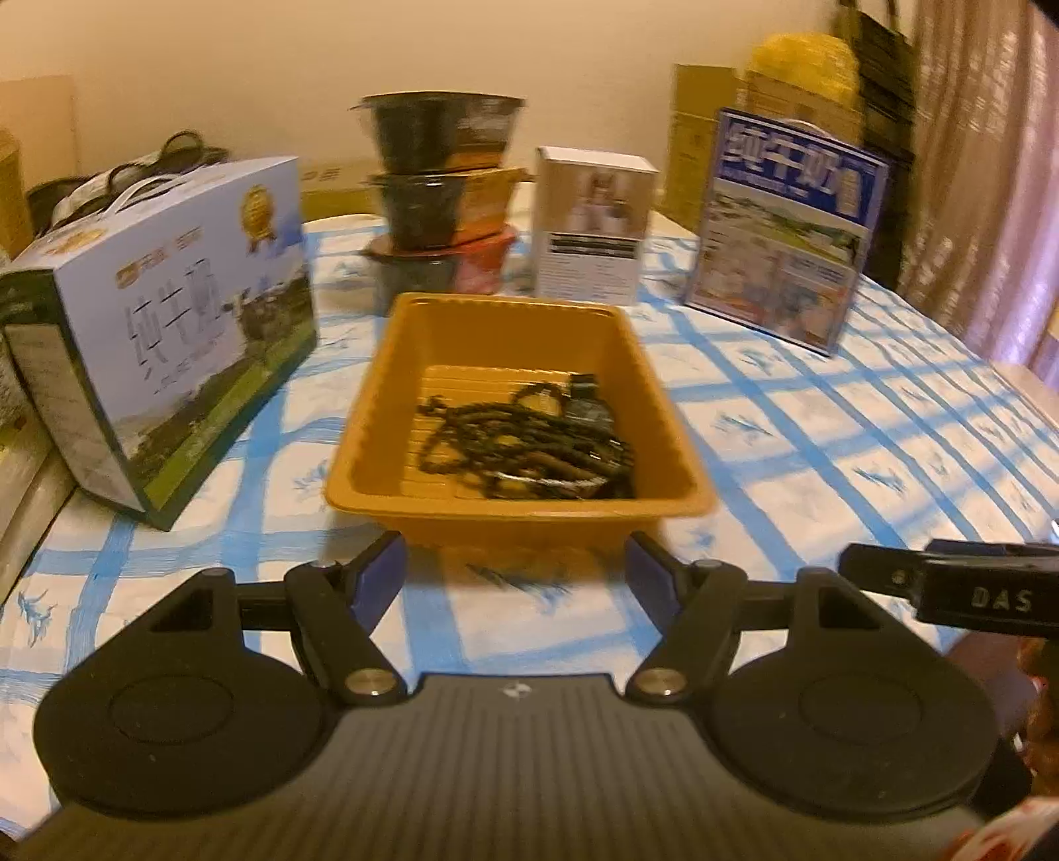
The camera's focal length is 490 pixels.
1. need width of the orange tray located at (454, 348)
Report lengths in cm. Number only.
21.5
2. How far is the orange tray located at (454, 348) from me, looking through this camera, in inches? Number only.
18.0
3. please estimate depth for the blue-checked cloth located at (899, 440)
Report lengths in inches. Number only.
16.5
